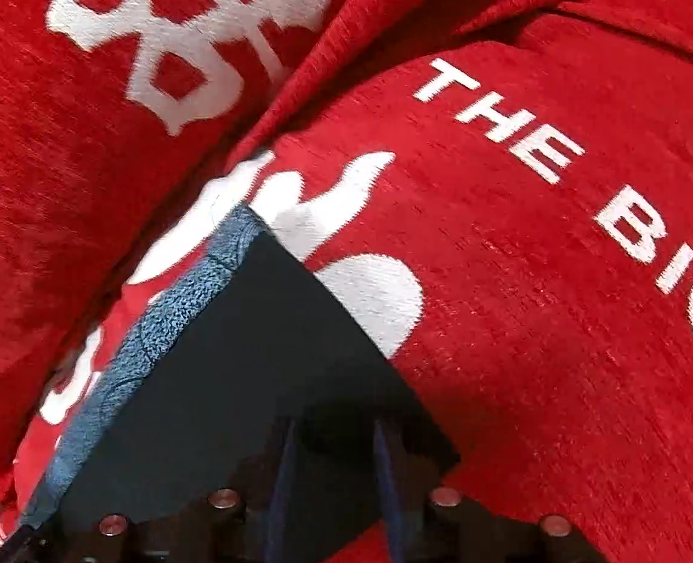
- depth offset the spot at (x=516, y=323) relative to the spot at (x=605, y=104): -2 centimeters
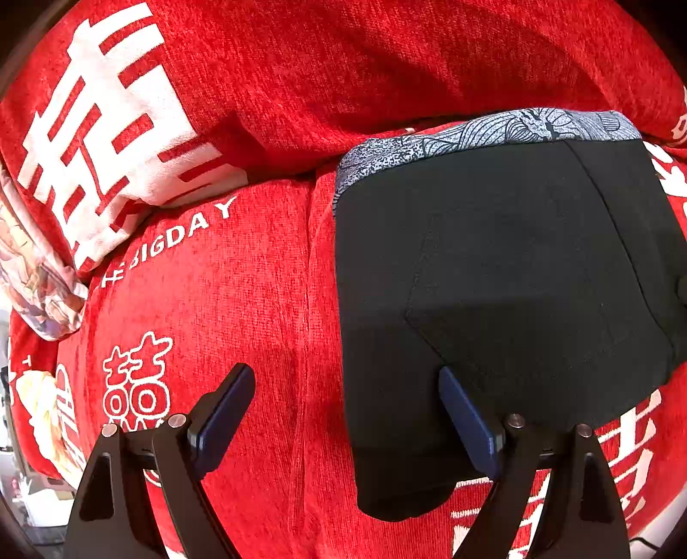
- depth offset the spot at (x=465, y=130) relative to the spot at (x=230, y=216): -13 centimeters
